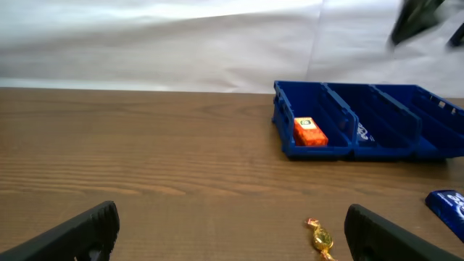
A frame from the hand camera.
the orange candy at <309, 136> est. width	1.8 in
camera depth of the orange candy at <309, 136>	14.5 in
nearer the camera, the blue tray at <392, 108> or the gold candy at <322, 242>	The gold candy
